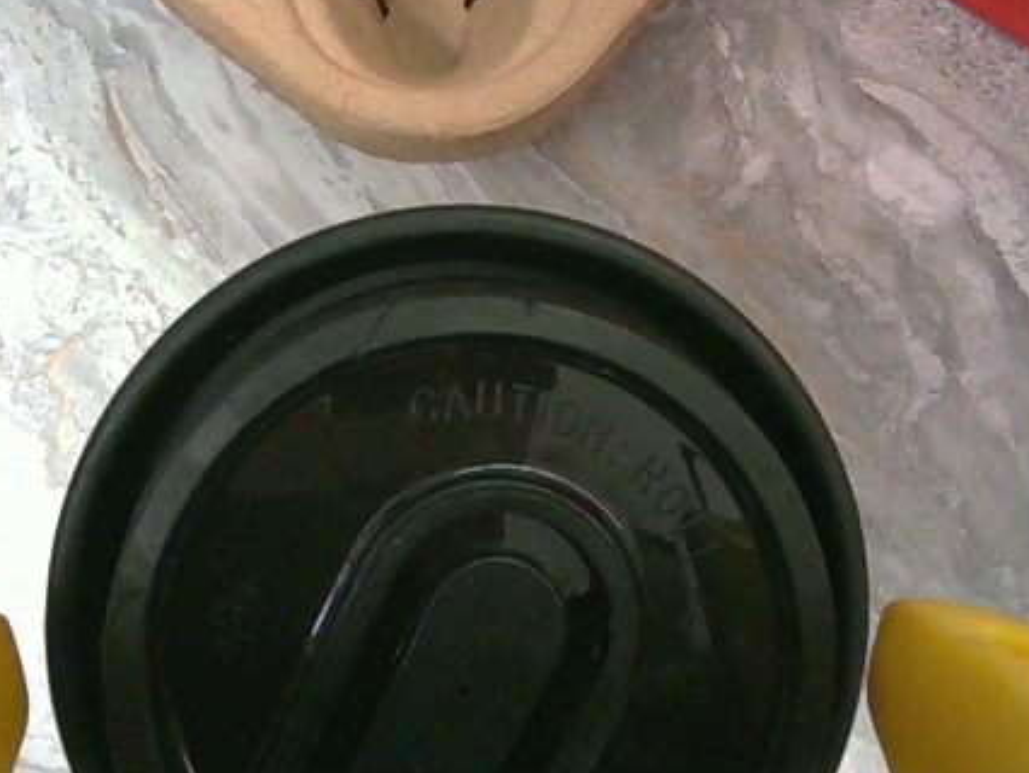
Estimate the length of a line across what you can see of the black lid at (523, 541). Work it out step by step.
Real span ≈ 8.6 cm
Edges: (59, 539), (861, 543)
Span in pixels = √((861 − 59)² + (543 − 539)²) = 802 px
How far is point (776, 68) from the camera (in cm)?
22.5
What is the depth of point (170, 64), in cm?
22.4
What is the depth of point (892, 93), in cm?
22.4
